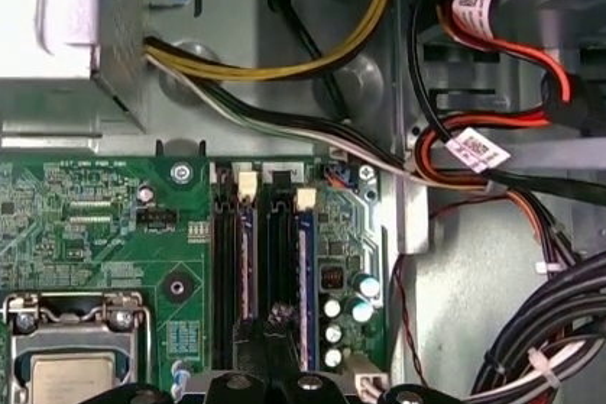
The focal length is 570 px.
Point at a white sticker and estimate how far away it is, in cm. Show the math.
Pixel: (470, 146)
Edges: (459, 136), (495, 165)
Apparent size = sqrt((495 - 459)^2 + (165 - 136)^2) = 46 px
Real size ≈ 1.3 cm
Distance = focal length * real size / apparent size = 570 * 1.3 / 46 = 16.1 cm
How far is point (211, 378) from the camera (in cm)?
11.4
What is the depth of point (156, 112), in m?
0.23
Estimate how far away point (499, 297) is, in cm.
24.7
